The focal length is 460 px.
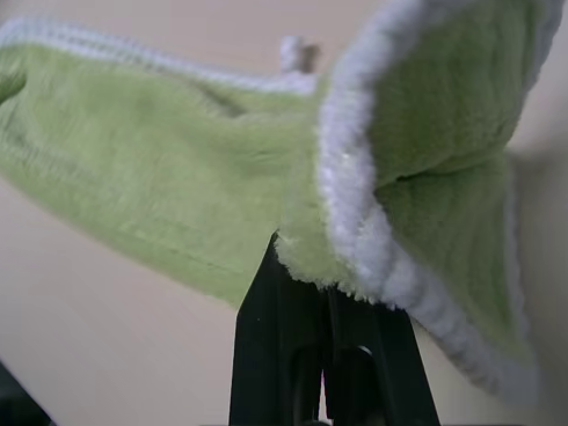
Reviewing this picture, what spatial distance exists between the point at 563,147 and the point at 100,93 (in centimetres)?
23.6

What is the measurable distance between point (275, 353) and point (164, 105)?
0.597 ft

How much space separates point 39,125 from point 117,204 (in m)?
0.079

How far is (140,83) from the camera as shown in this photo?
9.47 inches

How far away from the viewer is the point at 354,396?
0.086 metres

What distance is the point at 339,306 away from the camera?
3.67 inches

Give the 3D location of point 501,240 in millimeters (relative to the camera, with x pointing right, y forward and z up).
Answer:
(85, 180, -11)

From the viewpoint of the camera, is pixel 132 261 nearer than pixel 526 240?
No

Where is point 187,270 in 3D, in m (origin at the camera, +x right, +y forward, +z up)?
(-0.054, 0.253, -0.032)

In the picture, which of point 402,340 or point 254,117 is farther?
point 254,117

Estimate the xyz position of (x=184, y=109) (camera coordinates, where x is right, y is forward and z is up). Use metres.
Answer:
(-0.050, 0.228, 0.052)

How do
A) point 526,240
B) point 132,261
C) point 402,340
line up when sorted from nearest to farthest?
point 402,340 < point 526,240 < point 132,261

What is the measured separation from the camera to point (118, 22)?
31.3 cm

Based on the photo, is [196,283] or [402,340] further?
[196,283]

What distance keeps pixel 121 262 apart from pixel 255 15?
6.77 inches

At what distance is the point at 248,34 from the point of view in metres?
0.272

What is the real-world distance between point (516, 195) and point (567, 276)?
1.56 inches

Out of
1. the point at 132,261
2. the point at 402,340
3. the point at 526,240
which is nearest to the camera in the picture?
the point at 402,340

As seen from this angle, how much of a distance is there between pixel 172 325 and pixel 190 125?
0.114 m

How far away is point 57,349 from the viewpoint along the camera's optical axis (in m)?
0.285

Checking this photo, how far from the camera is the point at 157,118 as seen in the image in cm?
23.7

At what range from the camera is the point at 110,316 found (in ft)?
0.903

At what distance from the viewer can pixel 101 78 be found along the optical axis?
252mm
